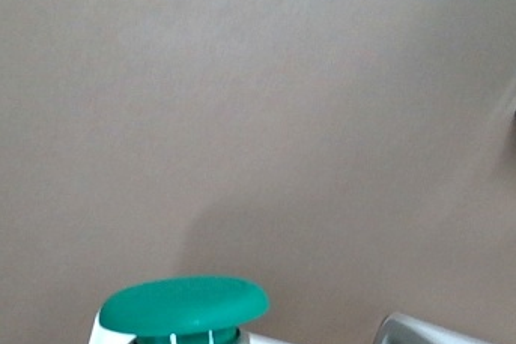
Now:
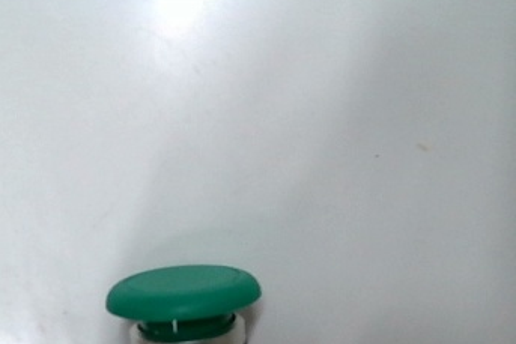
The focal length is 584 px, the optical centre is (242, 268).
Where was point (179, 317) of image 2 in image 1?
moved
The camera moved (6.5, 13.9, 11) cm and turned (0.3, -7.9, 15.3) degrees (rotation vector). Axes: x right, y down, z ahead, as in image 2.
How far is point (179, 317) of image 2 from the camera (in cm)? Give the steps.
Match in image 1: it moved, so can't triangulate
Depth ≈ 14.3 cm
